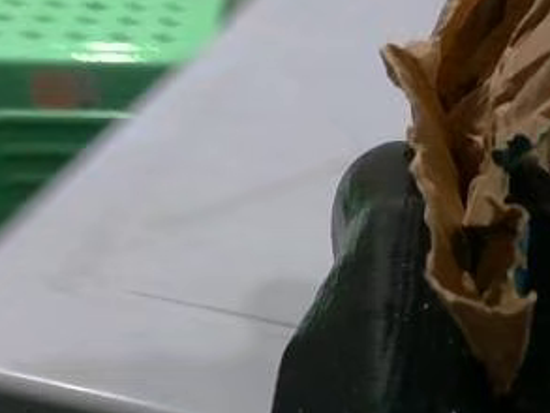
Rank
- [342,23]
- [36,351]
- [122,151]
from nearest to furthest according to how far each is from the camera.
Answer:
[36,351] < [122,151] < [342,23]

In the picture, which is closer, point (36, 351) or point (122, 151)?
point (36, 351)

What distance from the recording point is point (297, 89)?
1.103 feet

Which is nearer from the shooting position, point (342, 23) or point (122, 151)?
point (122, 151)

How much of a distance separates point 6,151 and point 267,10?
41.7cm

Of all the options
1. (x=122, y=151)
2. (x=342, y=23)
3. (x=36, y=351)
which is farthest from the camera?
(x=342, y=23)

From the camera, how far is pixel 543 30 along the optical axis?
0.246 ft

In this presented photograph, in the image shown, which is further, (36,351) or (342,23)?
(342,23)

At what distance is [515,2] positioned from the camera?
0.081m

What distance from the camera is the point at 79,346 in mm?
215

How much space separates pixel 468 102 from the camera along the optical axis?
0.082 meters

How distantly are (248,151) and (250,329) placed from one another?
93 mm

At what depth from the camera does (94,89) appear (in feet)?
2.345

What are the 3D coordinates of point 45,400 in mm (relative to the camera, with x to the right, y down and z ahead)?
(-56, 48, 207)

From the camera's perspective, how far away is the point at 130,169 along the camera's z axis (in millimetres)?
284

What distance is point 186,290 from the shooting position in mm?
231

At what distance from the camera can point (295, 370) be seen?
0.218ft

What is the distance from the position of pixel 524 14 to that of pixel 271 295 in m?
0.158

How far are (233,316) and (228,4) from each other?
25.44 inches

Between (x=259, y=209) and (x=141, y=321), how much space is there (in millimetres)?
60

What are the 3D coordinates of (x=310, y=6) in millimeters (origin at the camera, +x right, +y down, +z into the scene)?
(20, -111, 420)

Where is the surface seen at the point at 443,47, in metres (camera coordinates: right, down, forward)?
(0.019, -0.018, 0.085)
